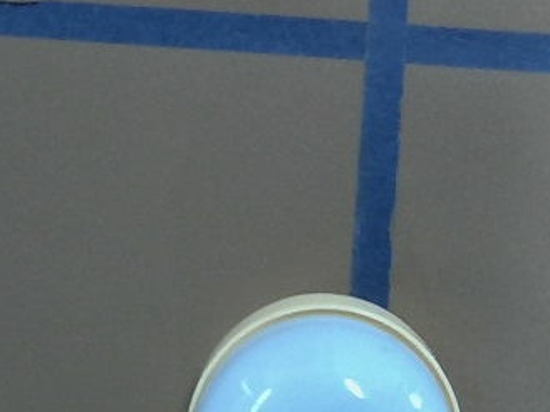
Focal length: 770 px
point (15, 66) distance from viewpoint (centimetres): 19.2
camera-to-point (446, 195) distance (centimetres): 19.0
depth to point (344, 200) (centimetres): 19.1
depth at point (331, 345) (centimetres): 16.1
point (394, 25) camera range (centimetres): 18.8
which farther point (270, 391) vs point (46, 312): point (46, 312)
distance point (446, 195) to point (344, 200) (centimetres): 2.5
